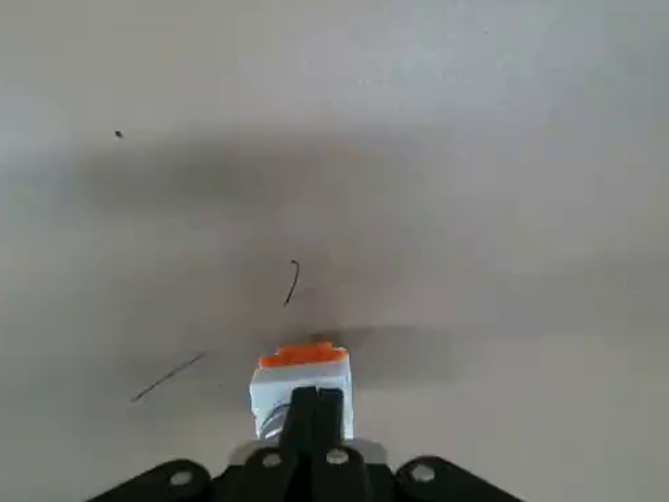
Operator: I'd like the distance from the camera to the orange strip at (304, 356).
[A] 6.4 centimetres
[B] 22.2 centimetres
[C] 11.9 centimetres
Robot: [B] 22.2 centimetres
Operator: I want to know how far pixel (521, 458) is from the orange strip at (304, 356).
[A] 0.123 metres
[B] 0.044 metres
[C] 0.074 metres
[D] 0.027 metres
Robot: [A] 0.123 metres
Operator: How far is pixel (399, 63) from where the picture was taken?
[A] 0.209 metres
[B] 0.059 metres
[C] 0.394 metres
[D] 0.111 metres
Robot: [A] 0.209 metres
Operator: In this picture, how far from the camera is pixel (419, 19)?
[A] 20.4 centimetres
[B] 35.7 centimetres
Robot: [A] 20.4 centimetres
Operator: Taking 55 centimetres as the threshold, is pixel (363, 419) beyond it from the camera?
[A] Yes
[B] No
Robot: [B] No
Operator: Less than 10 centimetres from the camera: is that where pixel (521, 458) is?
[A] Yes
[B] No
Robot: [B] No
